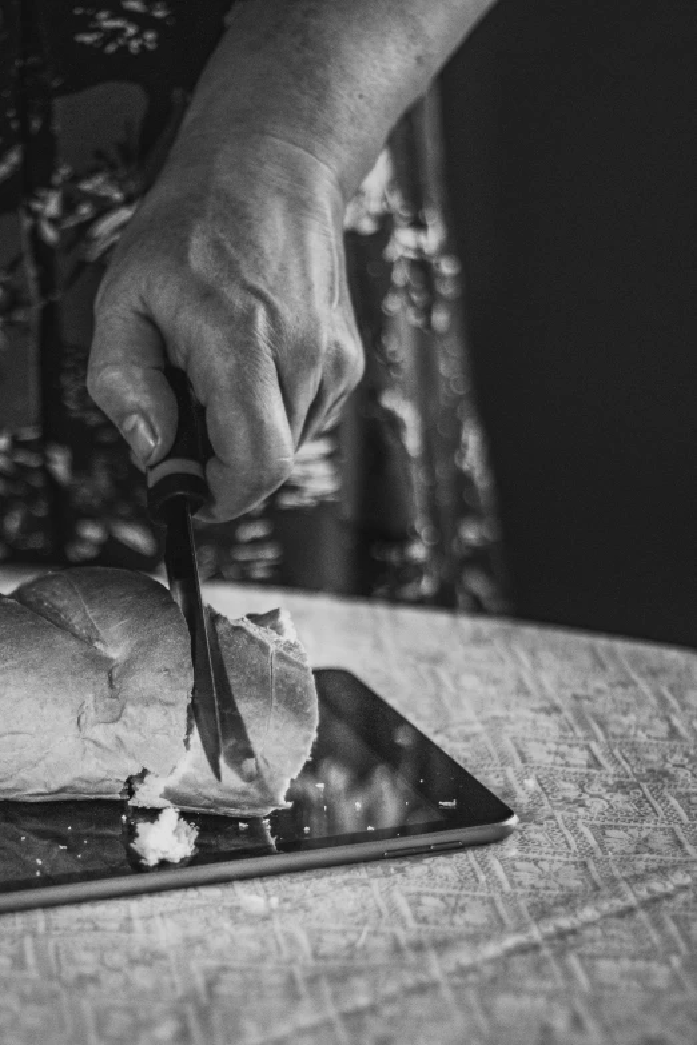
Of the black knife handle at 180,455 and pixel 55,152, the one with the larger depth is pixel 55,152.
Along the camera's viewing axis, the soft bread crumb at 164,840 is 606 mm out.
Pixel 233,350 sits 674 mm from the camera.
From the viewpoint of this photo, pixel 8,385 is 839 mm away.
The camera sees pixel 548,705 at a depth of 747 mm.
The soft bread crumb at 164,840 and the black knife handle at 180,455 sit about 128 mm from each other.
